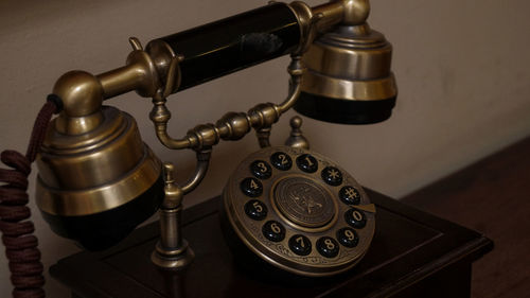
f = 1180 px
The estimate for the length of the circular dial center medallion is 1.3 inches.
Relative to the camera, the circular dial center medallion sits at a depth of 23.7 inches.
